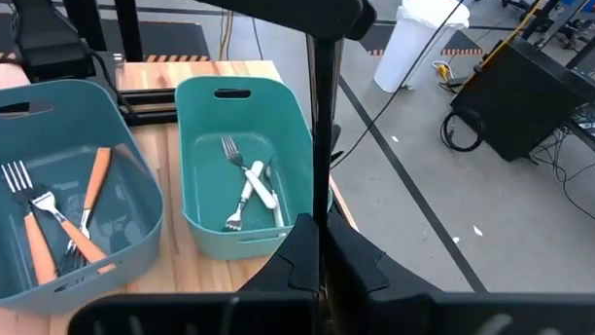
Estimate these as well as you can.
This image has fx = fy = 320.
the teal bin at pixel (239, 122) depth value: 1.9 ft
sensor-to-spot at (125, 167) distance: 1.5 ft
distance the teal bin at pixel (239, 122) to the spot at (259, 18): 1.7 ft
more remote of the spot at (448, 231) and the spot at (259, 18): the spot at (448, 231)
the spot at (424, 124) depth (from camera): 7.3 ft
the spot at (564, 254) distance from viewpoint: 5.9 ft
